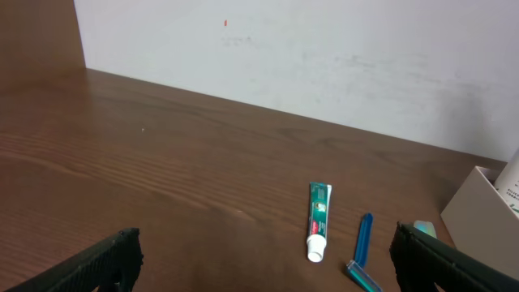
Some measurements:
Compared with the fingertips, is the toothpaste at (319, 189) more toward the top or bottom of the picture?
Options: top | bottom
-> top
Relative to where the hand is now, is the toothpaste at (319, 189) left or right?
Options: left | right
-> right
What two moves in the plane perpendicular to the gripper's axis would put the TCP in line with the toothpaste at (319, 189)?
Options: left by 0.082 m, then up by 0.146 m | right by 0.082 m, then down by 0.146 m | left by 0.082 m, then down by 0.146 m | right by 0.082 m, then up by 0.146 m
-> right by 0.082 m, then down by 0.146 m
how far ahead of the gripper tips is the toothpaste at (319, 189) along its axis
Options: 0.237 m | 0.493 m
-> 0.237 m
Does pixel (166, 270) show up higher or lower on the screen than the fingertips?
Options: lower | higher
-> lower
